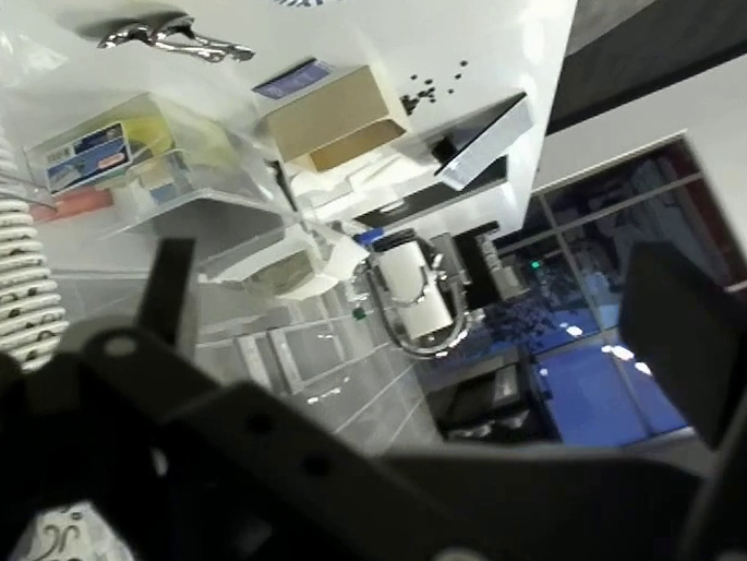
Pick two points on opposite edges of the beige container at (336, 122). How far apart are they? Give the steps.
Physical size ~ 13.7 cm
Opposite edges: (279, 151), (392, 95)
Size in the image = sqrt((392 - 279)**2 + (151 - 95)**2) = 126 px
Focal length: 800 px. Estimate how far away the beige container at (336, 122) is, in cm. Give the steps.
Distance from the camera = focal length * physical size / size in the image = 800 * 13.7 / 126 = 87.0 cm
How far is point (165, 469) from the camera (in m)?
0.099
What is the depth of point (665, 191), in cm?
549.5
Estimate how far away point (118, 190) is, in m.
0.814
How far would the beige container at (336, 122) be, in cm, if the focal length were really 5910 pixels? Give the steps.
Distance from the camera = focal length * physical size / size in the image = 5910 * 13.7 / 126 = 642.6 cm
